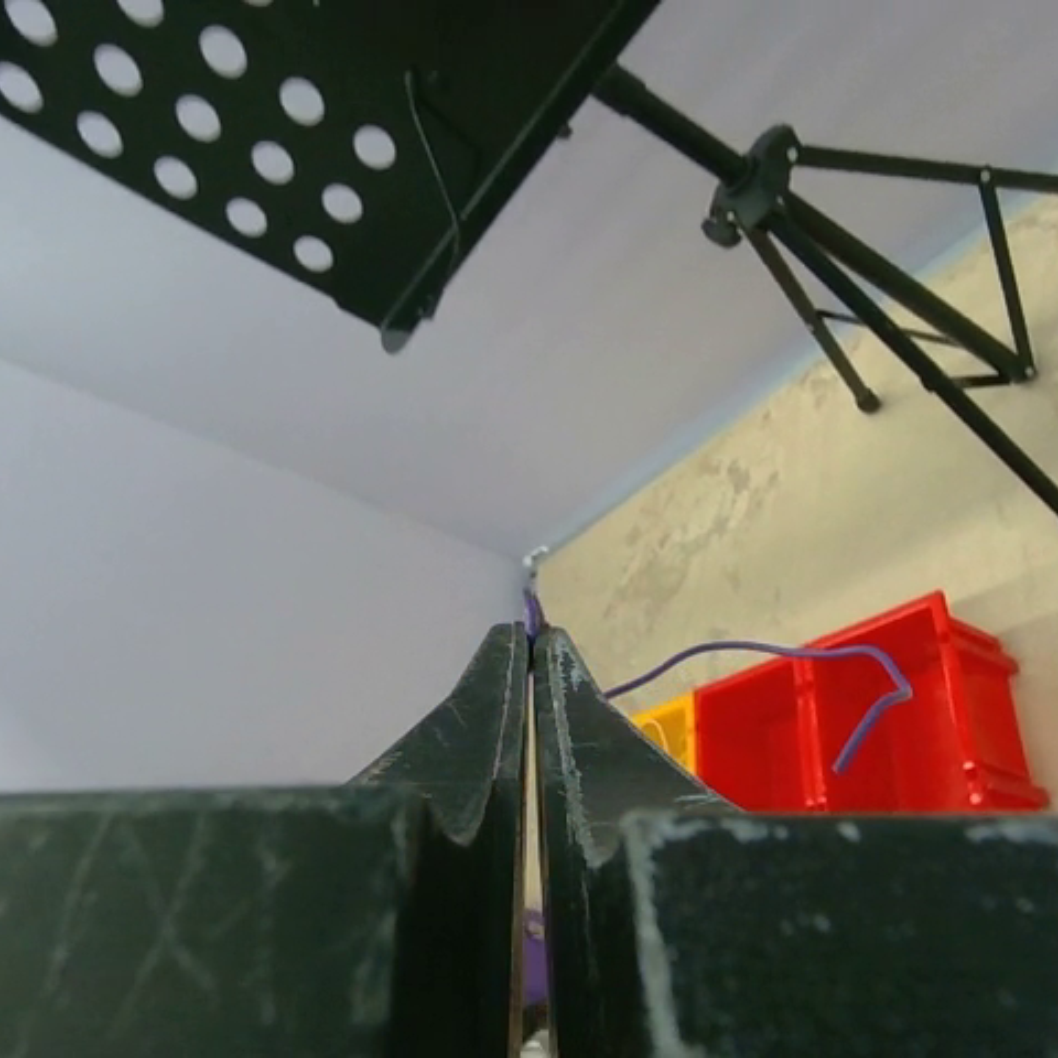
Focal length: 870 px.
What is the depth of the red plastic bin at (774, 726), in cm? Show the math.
Real size ~ 24.8 cm
Opposite edges: (695, 705), (1012, 701)
Apparent size = sqrt((1012 - 695)**2 + (705 - 701)**2) = 317 px
Depth = focal length * real size / apparent size = 870 * 24.8 / 317 = 68.1 cm
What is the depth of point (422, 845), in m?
0.039
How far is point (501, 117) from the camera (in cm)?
44.0
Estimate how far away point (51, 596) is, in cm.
92.9
